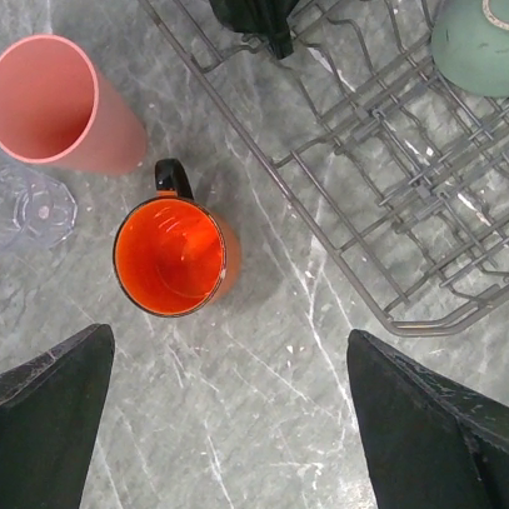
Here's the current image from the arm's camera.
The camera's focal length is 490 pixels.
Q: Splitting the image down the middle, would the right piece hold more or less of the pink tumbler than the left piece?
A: less
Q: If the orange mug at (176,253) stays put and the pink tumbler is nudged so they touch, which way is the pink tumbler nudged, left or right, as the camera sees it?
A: right
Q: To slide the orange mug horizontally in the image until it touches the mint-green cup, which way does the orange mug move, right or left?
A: right
